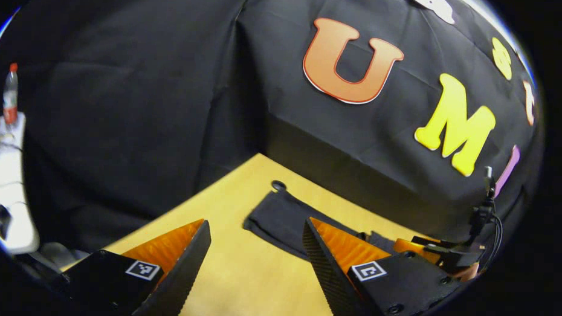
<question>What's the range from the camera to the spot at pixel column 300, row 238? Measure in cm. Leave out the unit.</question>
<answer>40.9</answer>
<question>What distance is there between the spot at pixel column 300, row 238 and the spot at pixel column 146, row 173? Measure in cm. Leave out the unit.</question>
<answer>58.5</answer>
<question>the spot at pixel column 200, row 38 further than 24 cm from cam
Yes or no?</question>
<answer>Yes.</answer>
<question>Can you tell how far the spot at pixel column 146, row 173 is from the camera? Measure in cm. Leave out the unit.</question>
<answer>58.7</answer>
